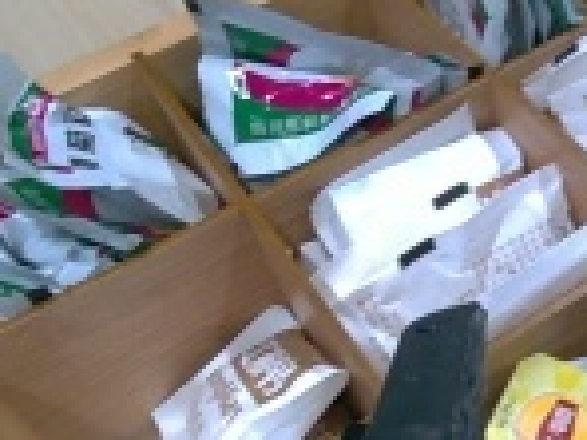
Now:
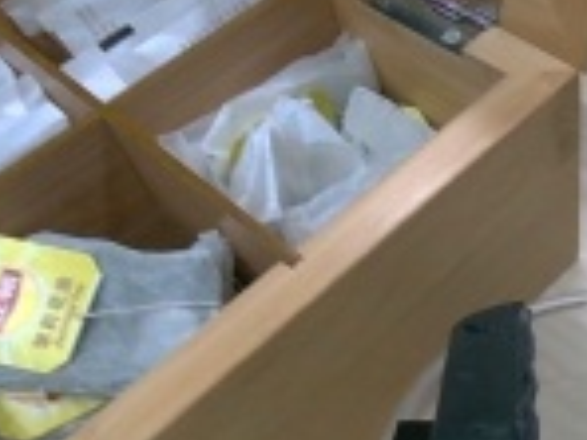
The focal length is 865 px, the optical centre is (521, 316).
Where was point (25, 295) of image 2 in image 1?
[581, 433]
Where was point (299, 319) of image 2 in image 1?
out of view
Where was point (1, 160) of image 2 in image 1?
[562, 273]
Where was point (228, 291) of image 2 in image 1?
out of view
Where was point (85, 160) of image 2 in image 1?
out of view
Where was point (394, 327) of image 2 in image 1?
out of view
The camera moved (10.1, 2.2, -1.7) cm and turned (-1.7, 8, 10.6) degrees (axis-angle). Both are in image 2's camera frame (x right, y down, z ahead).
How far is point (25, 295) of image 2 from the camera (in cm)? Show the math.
Match in image 1: (581, 433)
Lens distortion: small
Corrected for the turn = (581, 433) rotated by (1.7, -8, -10.6) degrees = (479, 405)
Parallax in x = 479 - 25 = 454 px
Pixels from centre = 479 - 521 = -42 px
Depth = (focal length * move right - pixels from centre * move ahead) / parallax = (865 * 10.1 - (-42) * (-1.7)) / 454 = (8736.5 - 71.4) / 454 = 8665.1 / 454 = 19.1 cm
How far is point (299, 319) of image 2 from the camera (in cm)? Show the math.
Match in image 1: out of view, so can't triangulate
Estimated depth: about 17.1 cm
